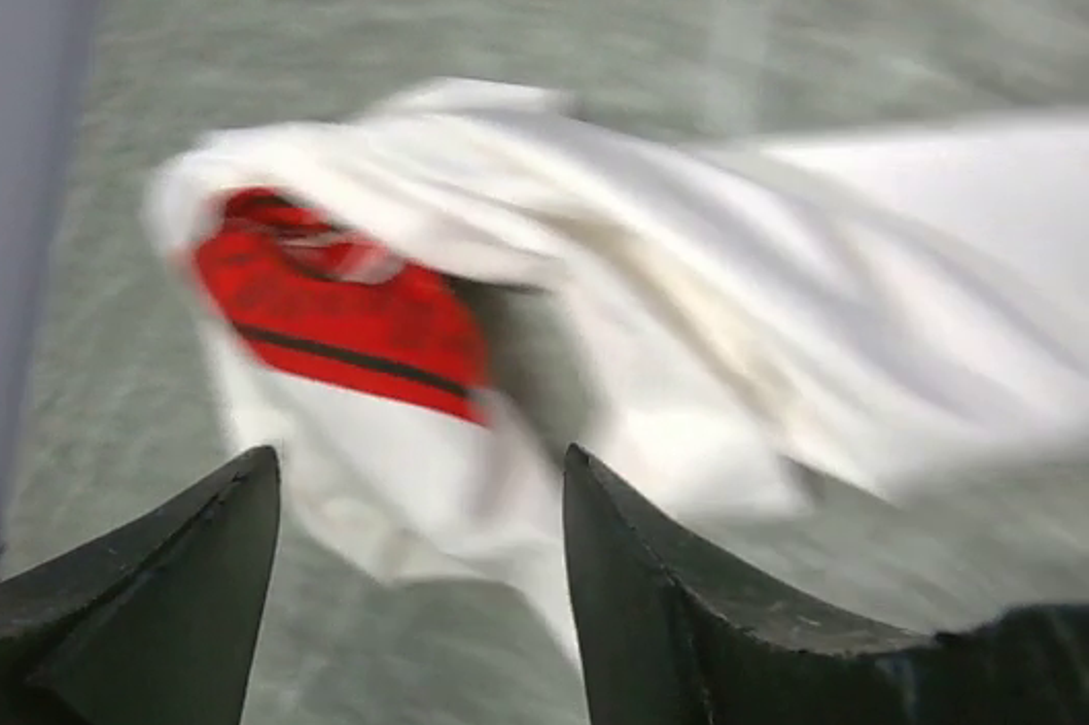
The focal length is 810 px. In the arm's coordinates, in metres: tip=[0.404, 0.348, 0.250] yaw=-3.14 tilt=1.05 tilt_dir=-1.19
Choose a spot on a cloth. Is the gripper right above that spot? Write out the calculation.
Cloth: pixel (853, 309)
Spot straight below the gripper: (719, 443)
Gap right in the image ≈ 0.049 m
Gap up in the image ≈ 0.050 m
Image right, in the arm's axes = (cos(yaw), sin(yaw)) = (cos(-3.14), sin(-3.14)) = (-1.000, -0.002)
Image up, in the arm's axes = (-sin(yaw), cos(yaw)) = (0.002, -1.000)
Move = gap right × image right + gap up × image up = 0.049 × (-1.000, -0.002) + 0.050 × (0.002, -1.000) = (-0.049, -0.050) m
Target = tip + move = (0.404, 0.348) + (-0.049, -0.050) = (0.355, 0.298) m
Distance to move = √((-0.049)² + (-0.050)²) = 0.070 m
Lined up (within 0.02 m)? 0.070 ≥ 0.02, so no
